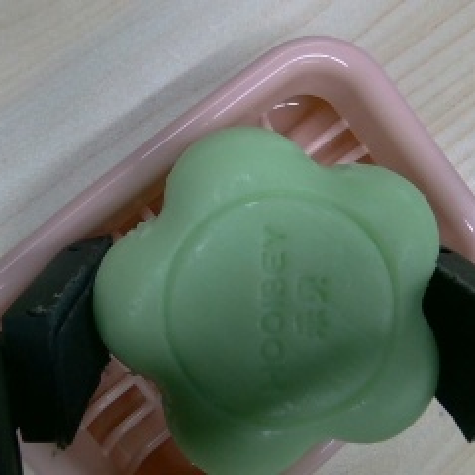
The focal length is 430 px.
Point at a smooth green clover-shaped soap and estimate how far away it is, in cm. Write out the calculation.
Location: (258, 297)
Edges: (95, 299), (420, 299)
Size in the image = 420 − 95 = 325 px
Physical size ≈ 5.7 cm
Depth = focal length × physical size ÷ size in the image = 430 × 5.7 ÷ 325 = 7.5 cm
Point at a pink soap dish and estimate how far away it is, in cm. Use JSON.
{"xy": [315, 94], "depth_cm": 11.0}
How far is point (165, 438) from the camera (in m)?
0.115
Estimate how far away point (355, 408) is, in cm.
7.5
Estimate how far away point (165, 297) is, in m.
0.071
